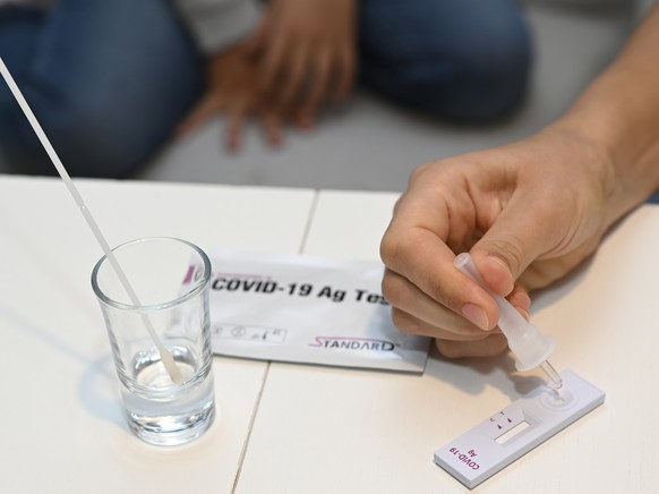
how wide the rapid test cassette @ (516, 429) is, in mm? 18 mm
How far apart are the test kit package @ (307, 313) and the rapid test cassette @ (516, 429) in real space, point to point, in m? 0.108 m
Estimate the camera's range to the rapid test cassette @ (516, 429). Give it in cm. 53.1 cm
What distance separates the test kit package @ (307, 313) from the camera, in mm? 591 mm
